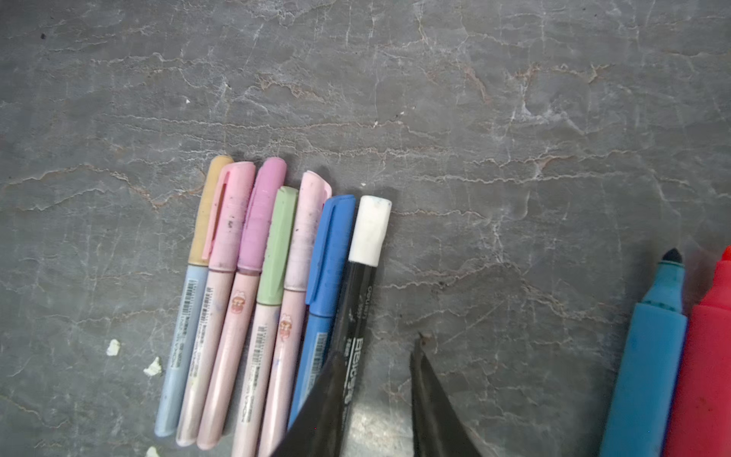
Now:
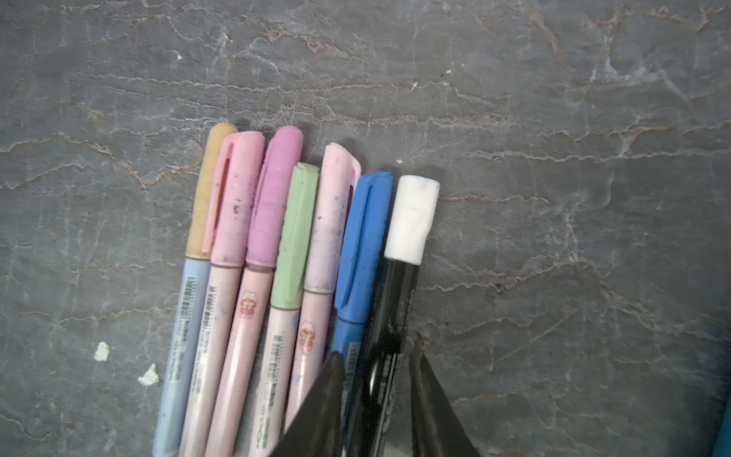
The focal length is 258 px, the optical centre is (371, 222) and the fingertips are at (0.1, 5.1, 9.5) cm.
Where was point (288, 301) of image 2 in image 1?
[271, 298]
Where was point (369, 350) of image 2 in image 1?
[337, 339]
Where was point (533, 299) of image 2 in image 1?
[469, 294]
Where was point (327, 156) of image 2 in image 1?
[304, 181]
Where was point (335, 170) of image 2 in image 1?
[310, 191]
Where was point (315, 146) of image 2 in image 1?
[296, 172]
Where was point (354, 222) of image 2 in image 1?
[321, 235]
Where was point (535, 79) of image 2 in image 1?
[469, 119]
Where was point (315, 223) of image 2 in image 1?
[293, 234]
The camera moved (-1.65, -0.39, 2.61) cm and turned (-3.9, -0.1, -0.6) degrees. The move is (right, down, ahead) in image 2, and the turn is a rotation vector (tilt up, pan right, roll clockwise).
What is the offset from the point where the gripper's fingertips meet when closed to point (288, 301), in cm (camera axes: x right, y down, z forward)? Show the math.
Same point in image 1: (271, 298)
Lens distortion: small
With the camera's turn undone = (271, 298) rotated by (3.9, 0.1, 0.6) degrees = (273, 278)
Disparity in y = 278 - 301 = -23 px
Pixels from centre = 278 - 222 = 56 px
Depth = (focal length * move down - pixels from centre * move ahead) / disparity = (258 * (-0.39) - 56 * 2.61) / (-23) = (-100.62 - 146.16) / (-23) = -246.78 / (-23) = 10.7 cm
Right of the camera ~ -3.5 cm
Down from the camera ~ 3.1 cm
Offset = (right, down, depth) - fingertips = (-3.5, 3.1, 10.7) - (0.1, 5.1, 9.5) = (-3.6, -2.0, 1.2) cm
Is that point where the fingertips would close? no
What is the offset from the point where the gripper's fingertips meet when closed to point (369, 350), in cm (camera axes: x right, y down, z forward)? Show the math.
Same point in image 1: (337, 339)
Lens distortion: small
With the camera's turn undone = (337, 339) rotated by (3.9, 0.1, 0.6) degrees = (337, 318)
Disparity in x = 337 - 369 = -32 px
Pixels from centre = 337 - 371 = -34 px
Depth = (focal length * move right - pixels from centre * move ahead) / disparity = (258 * (-1.65) - (-34) * 2.61) / (-32) = (-425.7 - (-88.74)) / (-32) = -336.96 / (-32) = 10.5 cm
Right of the camera ~ -0.1 cm
Down from the camera ~ 4.9 cm
Offset = (right, down, depth) - fingertips = (-0.1, 4.9, 10.5) - (0.1, 5.1, 9.5) = (-0.2, -0.2, 1.0) cm
Is that point where the fingertips would close? maybe
